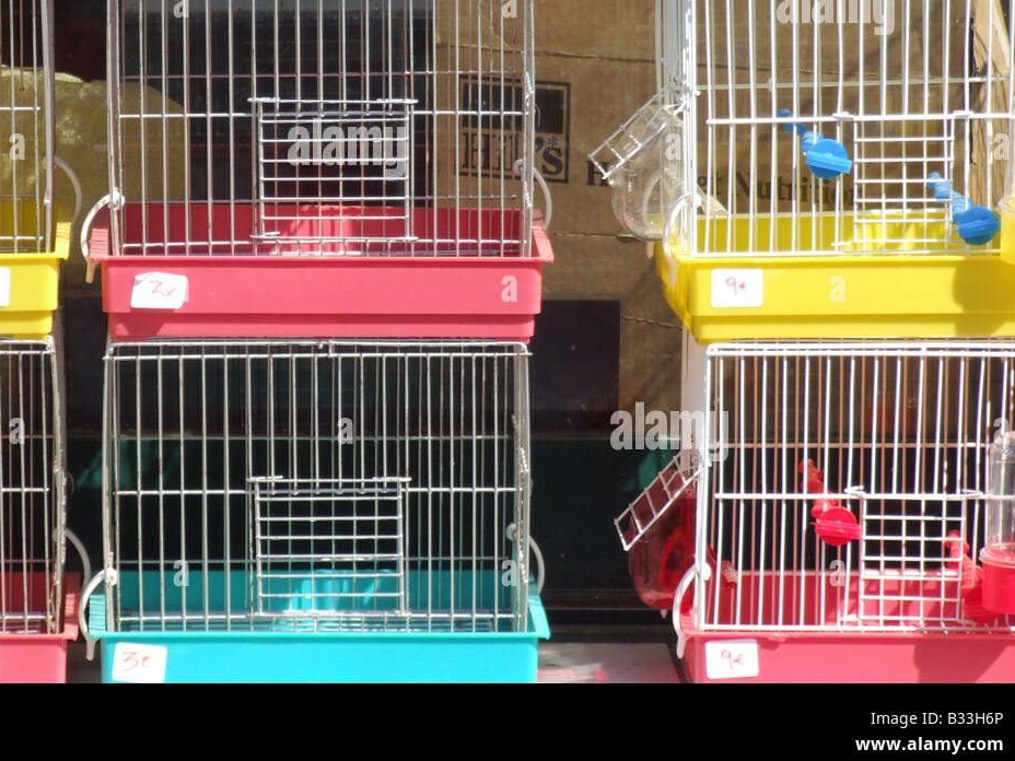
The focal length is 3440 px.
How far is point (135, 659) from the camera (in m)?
4.910
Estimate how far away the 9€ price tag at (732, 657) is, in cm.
486.3
